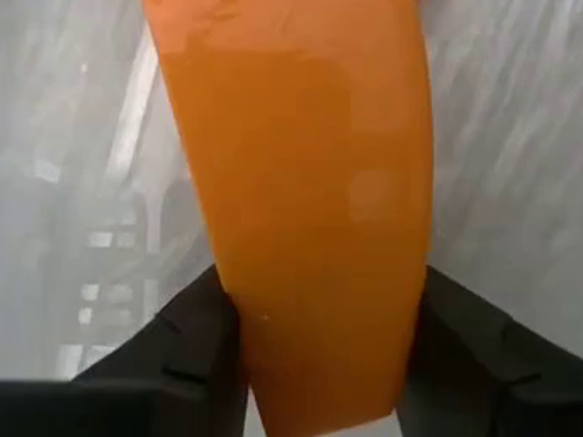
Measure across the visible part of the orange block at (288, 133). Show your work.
True size ≈ 2.9 cm
Endpoints: (189, 160), (427, 96)
Apparent size = √((427 − 189)² + (160 − 96)²) = 246 px
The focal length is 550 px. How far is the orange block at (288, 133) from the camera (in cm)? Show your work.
Distance = focal length × true size ÷ apparent size = 550 × 2.9 ÷ 246 = 6.5 cm
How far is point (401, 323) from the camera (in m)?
0.08
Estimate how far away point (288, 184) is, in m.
0.07
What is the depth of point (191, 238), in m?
0.12
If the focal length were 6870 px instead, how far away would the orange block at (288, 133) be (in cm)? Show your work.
Distance = focal length × true size ÷ apparent size = 6870 × 2.9 ÷ 246 = 81.0 cm
